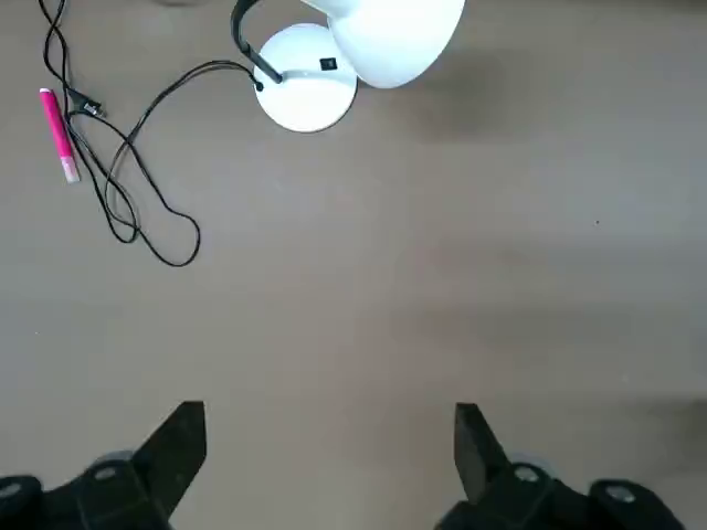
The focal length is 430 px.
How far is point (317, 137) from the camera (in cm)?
58.7
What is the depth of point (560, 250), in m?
0.581
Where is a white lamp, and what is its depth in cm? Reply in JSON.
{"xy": [377, 41], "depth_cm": 30.0}
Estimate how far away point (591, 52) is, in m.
0.549
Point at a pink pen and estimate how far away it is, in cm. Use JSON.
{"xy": [48, 96], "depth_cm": 59.7}
